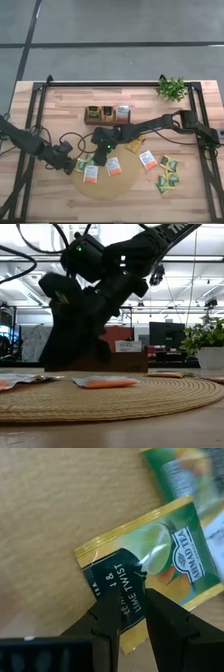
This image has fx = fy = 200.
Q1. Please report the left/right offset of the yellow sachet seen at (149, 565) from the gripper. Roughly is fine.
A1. right 0.01 m

